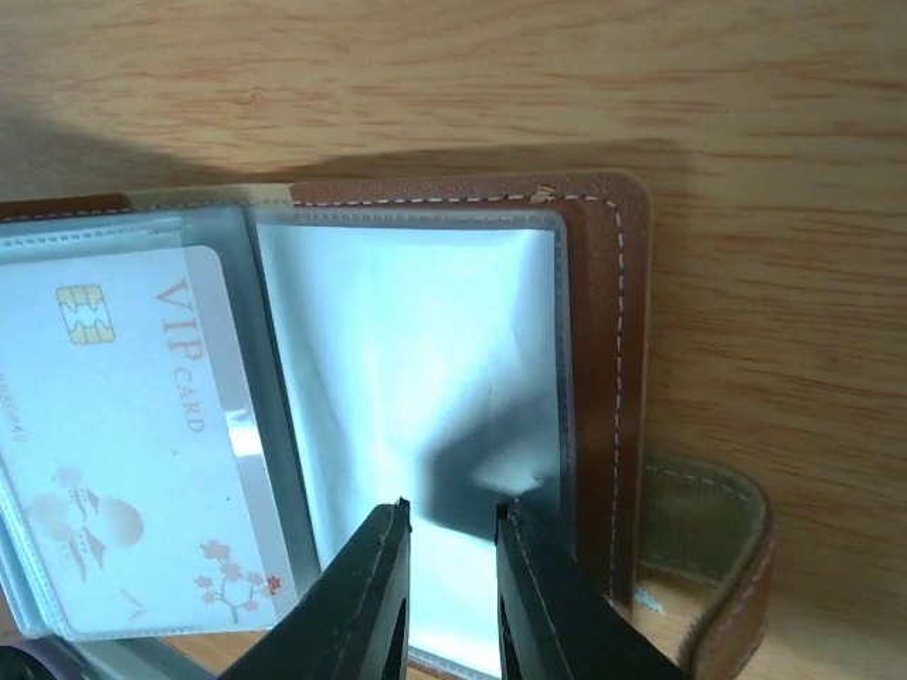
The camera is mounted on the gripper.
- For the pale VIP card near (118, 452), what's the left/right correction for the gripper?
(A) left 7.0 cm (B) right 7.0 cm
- (A)
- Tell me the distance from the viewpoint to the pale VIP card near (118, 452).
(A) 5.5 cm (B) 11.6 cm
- (B)
